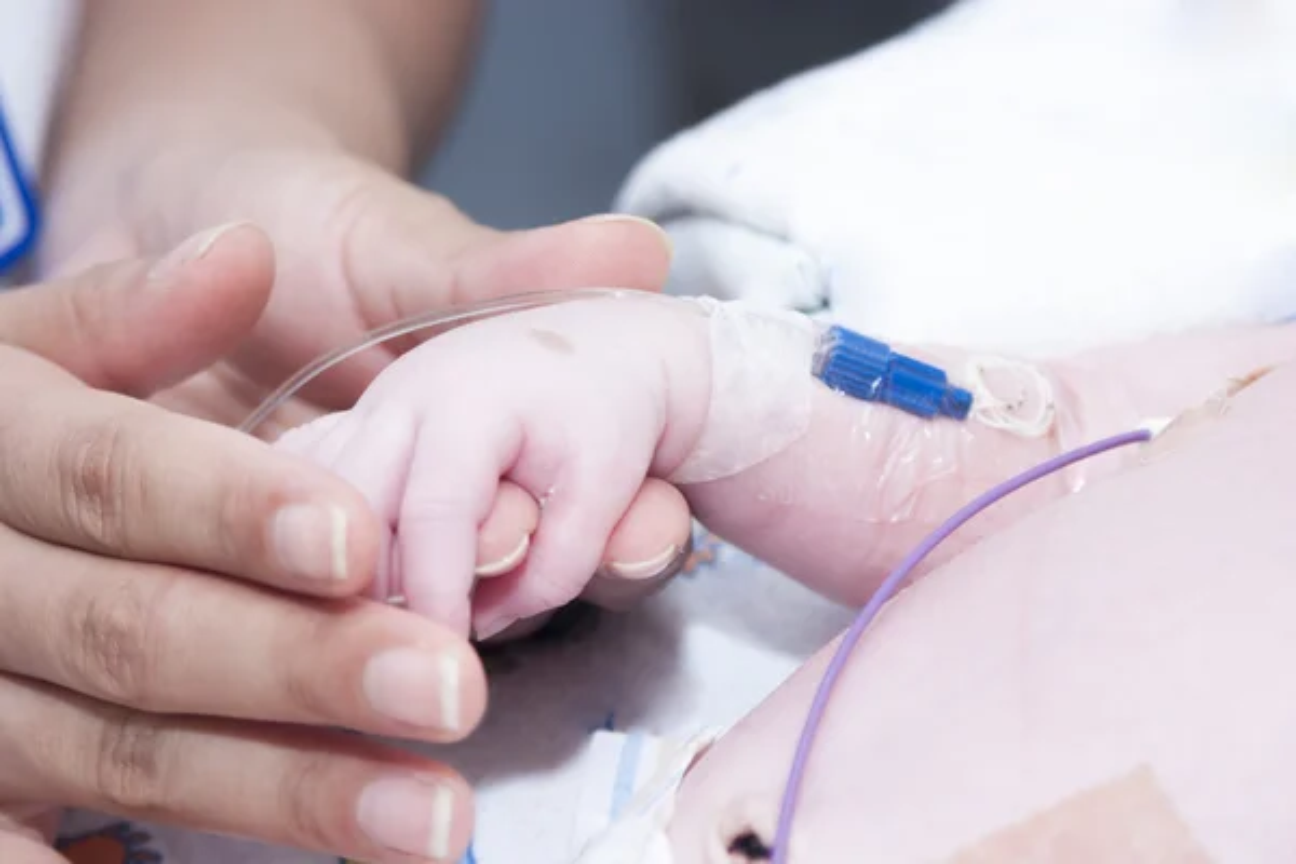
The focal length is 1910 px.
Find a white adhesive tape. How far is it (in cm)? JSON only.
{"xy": [752, 389], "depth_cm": 26.8}
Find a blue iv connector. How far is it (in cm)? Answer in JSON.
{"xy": [886, 376], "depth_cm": 27.2}
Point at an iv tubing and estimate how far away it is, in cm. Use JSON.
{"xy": [415, 327], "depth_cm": 28.1}
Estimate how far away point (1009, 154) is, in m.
0.325
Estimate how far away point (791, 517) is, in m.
0.276
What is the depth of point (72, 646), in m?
0.240
